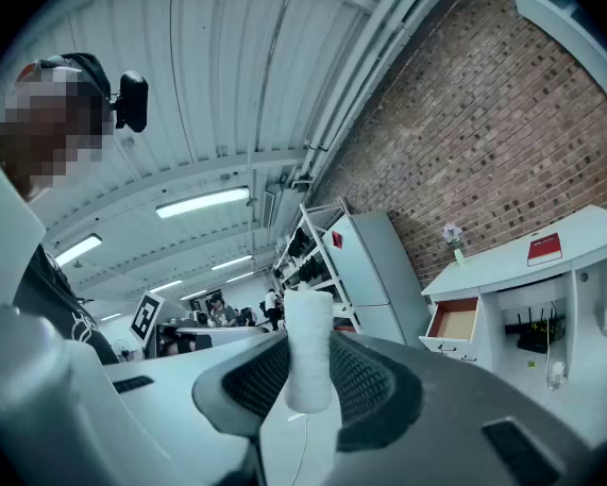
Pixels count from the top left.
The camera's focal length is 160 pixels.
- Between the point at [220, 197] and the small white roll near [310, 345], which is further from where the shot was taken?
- the point at [220, 197]
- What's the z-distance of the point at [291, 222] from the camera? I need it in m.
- ~3.976 metres
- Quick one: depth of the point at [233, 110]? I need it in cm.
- ~143.4 centimetres
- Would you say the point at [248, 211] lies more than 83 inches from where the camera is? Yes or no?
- yes
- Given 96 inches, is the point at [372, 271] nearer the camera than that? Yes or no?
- yes
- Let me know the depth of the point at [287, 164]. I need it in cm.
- ~231.2 centimetres
